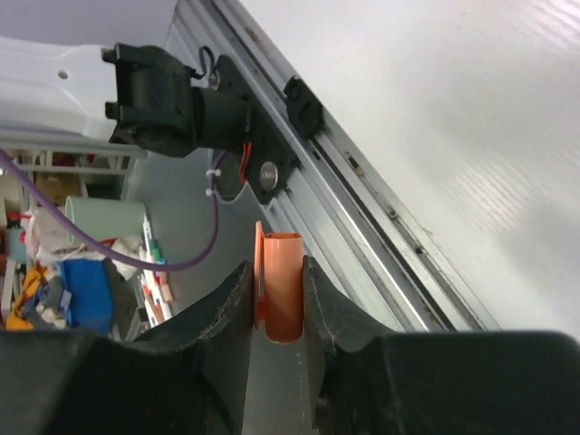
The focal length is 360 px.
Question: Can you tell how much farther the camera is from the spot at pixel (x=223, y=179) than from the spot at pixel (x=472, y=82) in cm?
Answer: 24.6 cm

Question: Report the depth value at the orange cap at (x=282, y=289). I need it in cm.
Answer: 12.6 cm

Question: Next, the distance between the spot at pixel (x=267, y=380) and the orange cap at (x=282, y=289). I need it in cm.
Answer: 31.4 cm

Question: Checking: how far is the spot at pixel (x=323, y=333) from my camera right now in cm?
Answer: 7.5 cm

